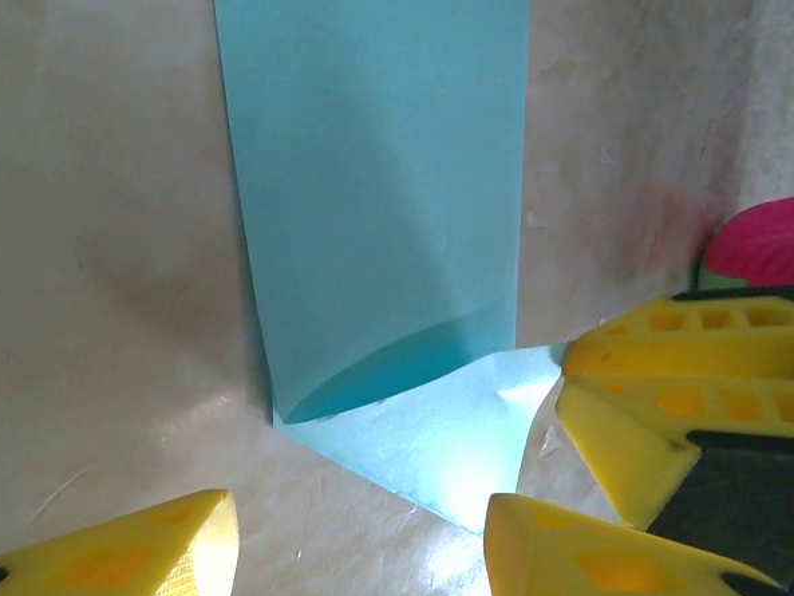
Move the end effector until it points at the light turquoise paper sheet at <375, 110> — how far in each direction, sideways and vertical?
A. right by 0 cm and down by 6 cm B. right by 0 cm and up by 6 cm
B. right by 0 cm and up by 6 cm
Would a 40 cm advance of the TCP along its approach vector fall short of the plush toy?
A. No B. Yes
A. No
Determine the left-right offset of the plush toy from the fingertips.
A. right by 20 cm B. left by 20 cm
A. right by 20 cm
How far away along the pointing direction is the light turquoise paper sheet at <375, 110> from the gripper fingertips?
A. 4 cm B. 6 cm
B. 6 cm
